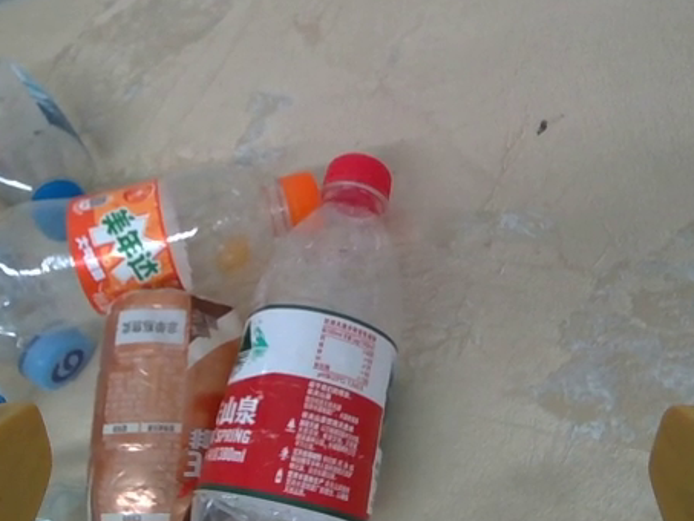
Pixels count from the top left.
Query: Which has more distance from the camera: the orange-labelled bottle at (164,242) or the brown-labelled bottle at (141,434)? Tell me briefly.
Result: I think the orange-labelled bottle.
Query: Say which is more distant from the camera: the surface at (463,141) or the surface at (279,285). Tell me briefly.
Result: The surface at (463,141) is more distant.
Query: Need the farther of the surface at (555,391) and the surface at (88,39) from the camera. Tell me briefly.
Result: I'd go with the surface at (88,39).
